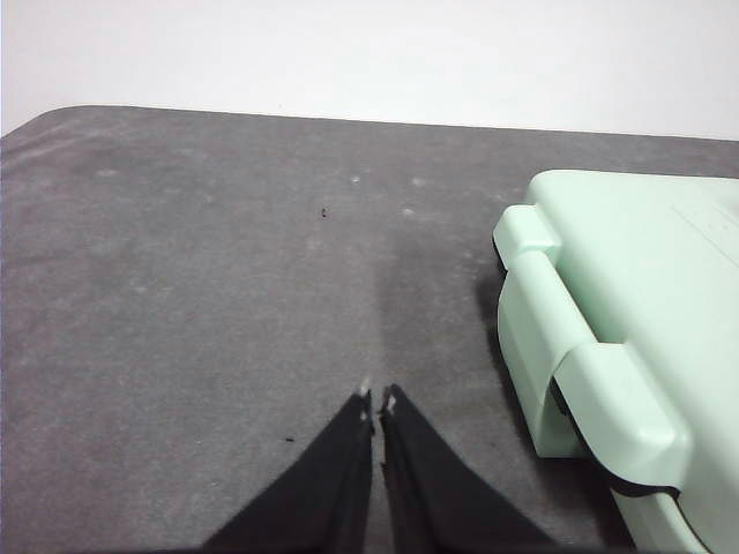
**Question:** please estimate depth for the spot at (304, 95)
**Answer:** The depth is 66.3 centimetres.

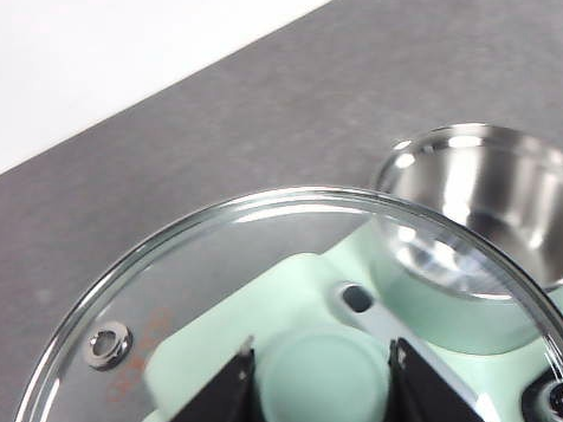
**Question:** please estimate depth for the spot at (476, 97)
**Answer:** The depth is 64.4 centimetres.

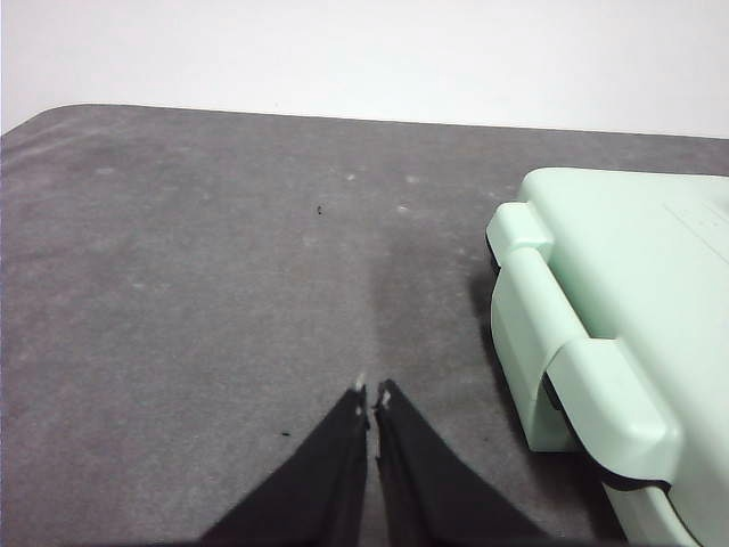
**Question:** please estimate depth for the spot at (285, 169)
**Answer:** The depth is 52.8 centimetres.

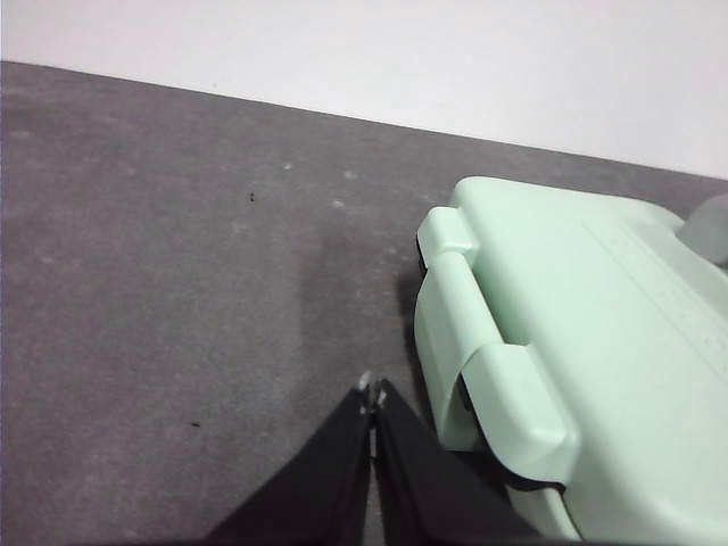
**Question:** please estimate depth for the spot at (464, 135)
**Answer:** The depth is 72.5 centimetres.

